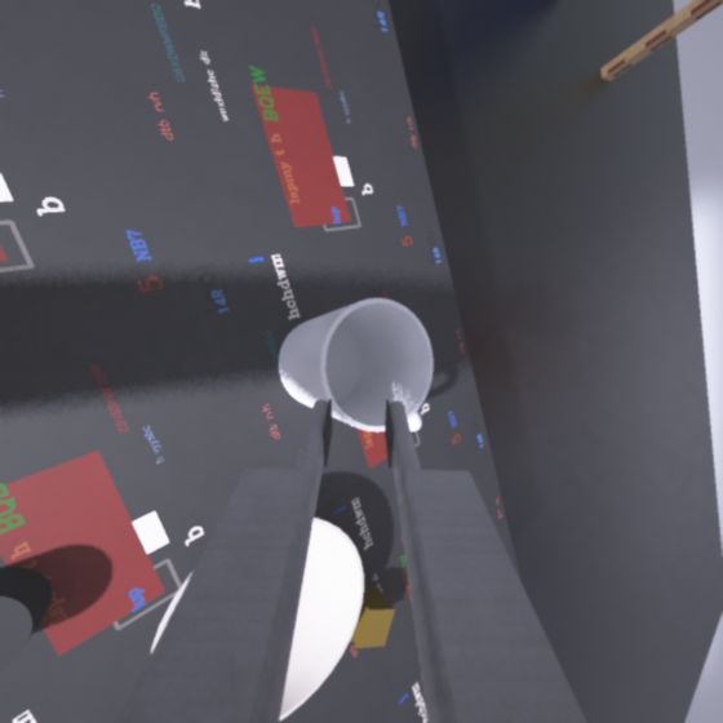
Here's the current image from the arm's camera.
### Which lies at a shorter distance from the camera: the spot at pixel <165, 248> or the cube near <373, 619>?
the spot at pixel <165, 248>

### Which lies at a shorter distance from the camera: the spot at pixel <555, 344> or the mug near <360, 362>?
the mug near <360, 362>

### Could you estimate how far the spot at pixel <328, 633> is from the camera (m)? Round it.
0.25 m

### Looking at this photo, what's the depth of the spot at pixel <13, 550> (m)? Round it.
0.18 m

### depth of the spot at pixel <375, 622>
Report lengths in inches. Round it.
11 in

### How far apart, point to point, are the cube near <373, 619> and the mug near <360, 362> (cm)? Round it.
24 cm

